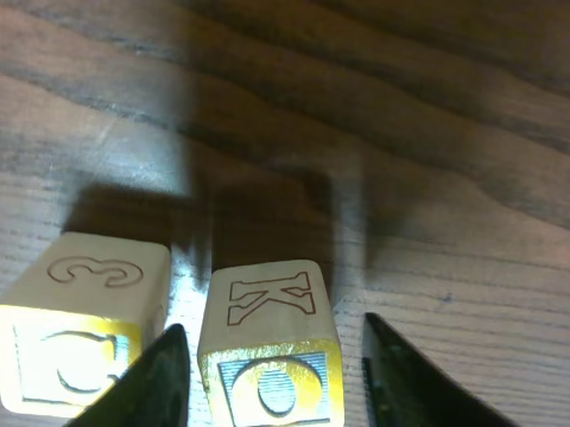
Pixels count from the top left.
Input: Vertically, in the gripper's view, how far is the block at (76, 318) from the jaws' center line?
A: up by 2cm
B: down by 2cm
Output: A
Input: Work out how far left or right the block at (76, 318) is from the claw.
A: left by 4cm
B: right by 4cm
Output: A
